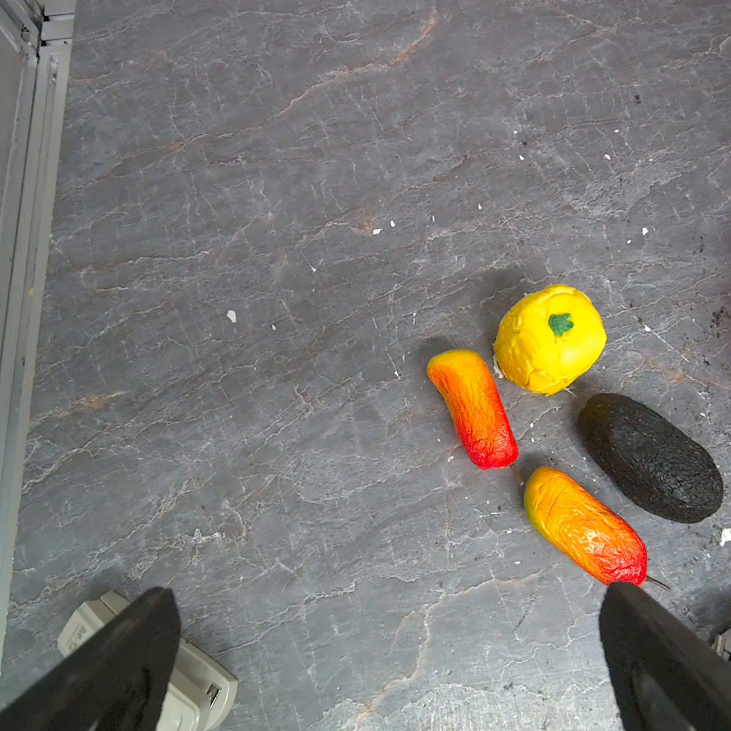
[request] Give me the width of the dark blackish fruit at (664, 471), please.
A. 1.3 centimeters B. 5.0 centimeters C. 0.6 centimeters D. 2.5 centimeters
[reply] B.
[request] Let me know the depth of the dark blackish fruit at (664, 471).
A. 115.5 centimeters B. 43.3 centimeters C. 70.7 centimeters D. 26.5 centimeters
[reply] D.
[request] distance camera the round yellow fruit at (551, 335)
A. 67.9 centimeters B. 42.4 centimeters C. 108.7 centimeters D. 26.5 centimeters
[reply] D.
